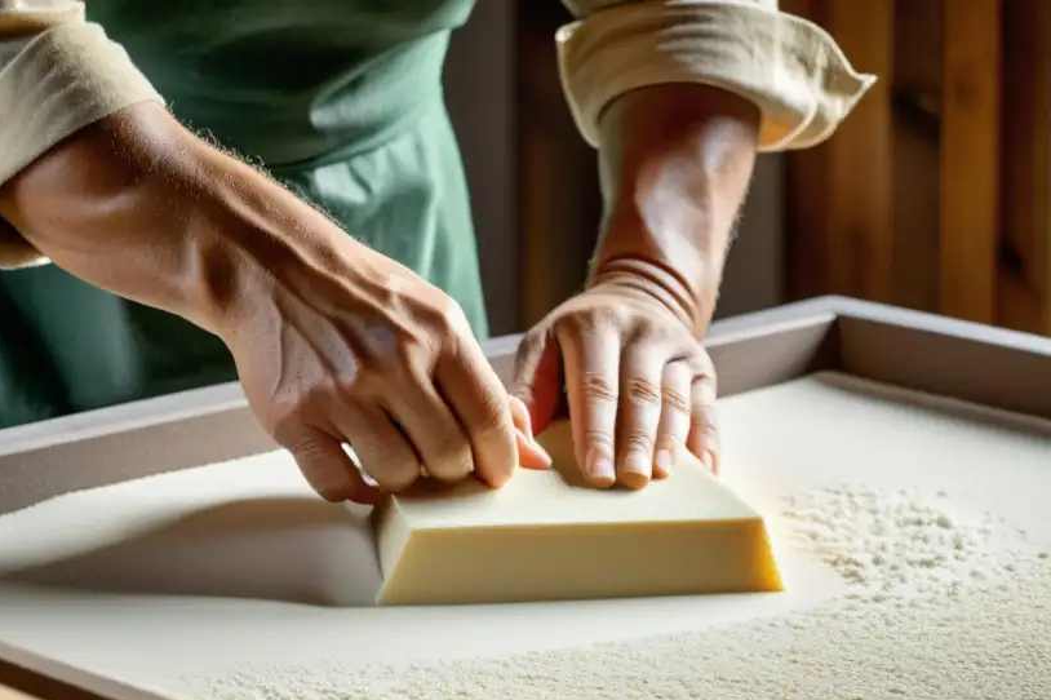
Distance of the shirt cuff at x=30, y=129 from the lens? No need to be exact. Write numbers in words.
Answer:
one hundred fifty-four centimetres
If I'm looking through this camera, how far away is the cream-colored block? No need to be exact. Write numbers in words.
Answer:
one hundred forty-nine centimetres
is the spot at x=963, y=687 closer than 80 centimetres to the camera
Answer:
no
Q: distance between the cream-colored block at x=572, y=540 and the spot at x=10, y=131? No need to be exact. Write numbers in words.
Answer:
thirty-four centimetres
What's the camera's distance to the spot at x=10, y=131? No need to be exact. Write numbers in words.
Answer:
one hundred fifty-four centimetres
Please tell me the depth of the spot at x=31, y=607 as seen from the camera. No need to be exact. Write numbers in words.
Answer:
one hundred forty-five centimetres
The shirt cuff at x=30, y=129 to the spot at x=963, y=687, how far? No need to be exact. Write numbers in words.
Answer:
fifty-two centimetres
